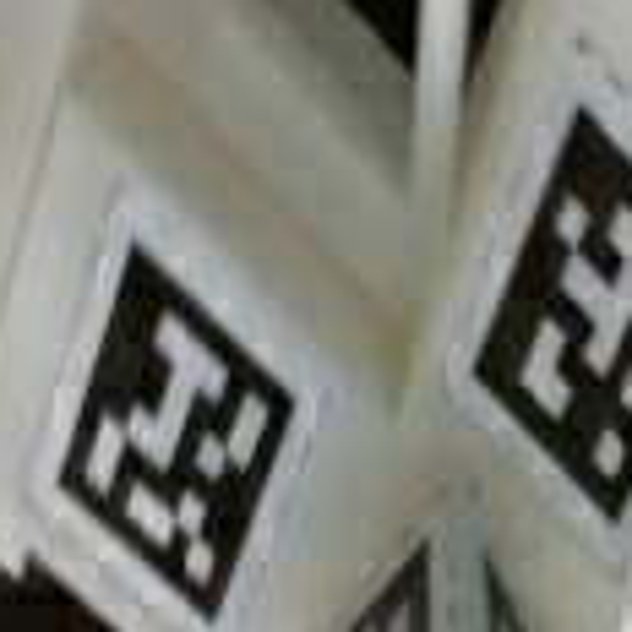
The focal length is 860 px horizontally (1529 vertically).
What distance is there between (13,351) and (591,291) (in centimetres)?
6.6

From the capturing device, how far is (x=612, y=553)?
10.2 centimetres

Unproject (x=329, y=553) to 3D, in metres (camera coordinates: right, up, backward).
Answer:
(0.002, -0.016, -0.106)

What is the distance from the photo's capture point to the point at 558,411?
0.099 metres

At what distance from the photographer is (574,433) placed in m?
0.099

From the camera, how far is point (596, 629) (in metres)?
0.104

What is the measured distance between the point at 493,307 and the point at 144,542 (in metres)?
0.045

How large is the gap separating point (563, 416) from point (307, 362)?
1.20 inches

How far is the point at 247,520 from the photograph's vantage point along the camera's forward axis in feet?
0.347

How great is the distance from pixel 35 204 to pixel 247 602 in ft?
0.118

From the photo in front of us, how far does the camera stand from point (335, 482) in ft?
0.340

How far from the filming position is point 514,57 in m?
0.102

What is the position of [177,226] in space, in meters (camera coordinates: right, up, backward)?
(-0.015, 0.006, -0.099)

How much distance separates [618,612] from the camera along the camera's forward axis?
0.339ft

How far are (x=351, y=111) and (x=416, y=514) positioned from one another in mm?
29

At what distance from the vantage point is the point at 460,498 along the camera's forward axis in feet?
0.319

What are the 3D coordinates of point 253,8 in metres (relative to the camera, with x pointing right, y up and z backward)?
(-0.007, 0.020, -0.104)
